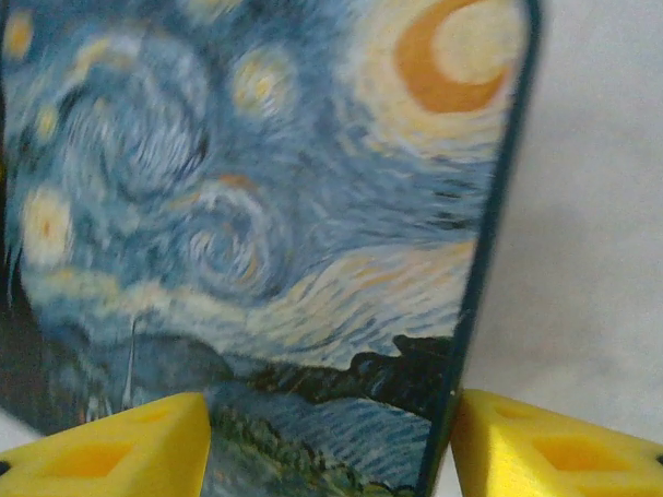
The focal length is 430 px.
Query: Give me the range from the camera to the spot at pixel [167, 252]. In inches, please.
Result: 3.9
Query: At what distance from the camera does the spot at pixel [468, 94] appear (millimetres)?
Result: 72
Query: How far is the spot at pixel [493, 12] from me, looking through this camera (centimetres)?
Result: 7.0
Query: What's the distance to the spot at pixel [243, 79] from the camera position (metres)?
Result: 0.089
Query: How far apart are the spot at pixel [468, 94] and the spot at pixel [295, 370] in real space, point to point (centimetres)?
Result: 6.1
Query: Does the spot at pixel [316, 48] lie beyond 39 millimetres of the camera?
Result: yes
